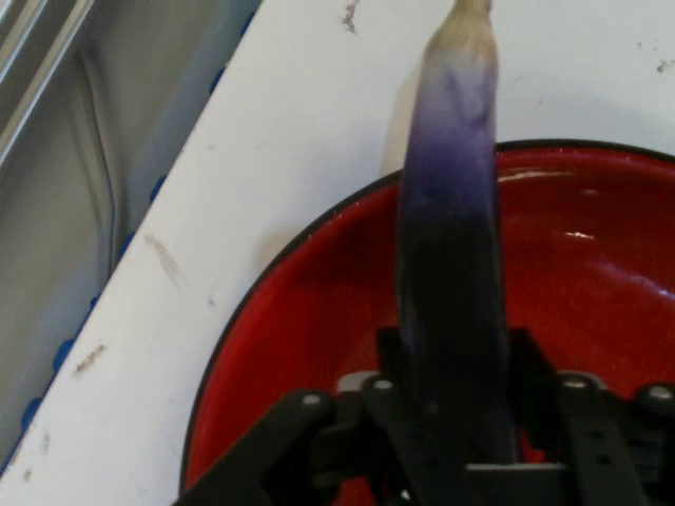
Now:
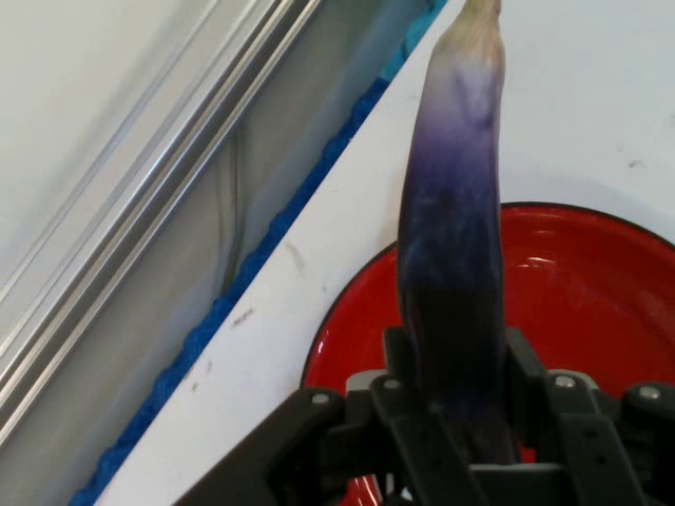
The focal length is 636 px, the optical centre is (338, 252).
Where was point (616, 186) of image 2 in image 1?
[642, 101]
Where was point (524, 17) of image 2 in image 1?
out of view
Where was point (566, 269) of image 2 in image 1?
[582, 240]
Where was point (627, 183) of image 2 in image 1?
[657, 96]
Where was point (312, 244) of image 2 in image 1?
[186, 234]
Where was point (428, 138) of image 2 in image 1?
moved
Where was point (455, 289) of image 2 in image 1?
moved
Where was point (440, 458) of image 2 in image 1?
on the gripper
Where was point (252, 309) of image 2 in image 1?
[103, 345]
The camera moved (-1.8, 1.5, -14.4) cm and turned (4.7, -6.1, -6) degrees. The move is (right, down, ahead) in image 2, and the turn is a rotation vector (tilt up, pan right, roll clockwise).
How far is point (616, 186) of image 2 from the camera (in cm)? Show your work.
In image 1: (642, 101)
Lens distortion: small
Without the rotation = (642, 101) rotated by (-4.7, 6.1, 6) degrees = (737, 185)
Shift in x = 737 - 616 = 121 px
Pixels from centre = 737 - 338 = 399 px
Depth = (focal length * move right - pixels from centre * move ahead) / shift = (636 * (-1.8) - 399 * (-14.4)) / 121 = (-1144.8 - (-5745.6)) / 121 = 4600.8 / 121 = 38.0 cm
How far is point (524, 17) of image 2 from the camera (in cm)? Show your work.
In image 1: out of view, so can't triangulate
Depth ~ 41.9 cm
